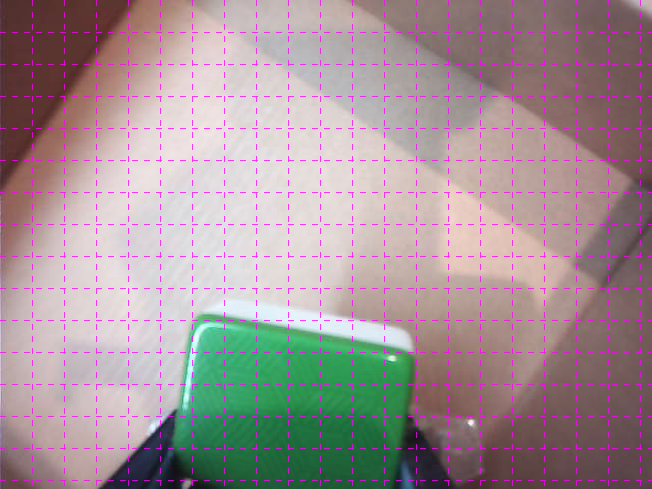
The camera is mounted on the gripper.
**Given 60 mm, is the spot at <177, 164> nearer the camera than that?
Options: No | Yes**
No

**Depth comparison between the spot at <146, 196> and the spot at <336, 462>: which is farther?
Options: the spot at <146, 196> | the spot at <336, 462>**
the spot at <146, 196>

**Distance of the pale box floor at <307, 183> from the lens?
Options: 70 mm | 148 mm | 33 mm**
148 mm

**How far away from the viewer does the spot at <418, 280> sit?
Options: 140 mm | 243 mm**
140 mm

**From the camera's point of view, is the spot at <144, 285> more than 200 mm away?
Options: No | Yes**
No

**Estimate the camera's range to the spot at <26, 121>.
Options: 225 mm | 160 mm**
160 mm

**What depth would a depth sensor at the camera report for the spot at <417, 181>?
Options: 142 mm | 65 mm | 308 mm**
142 mm

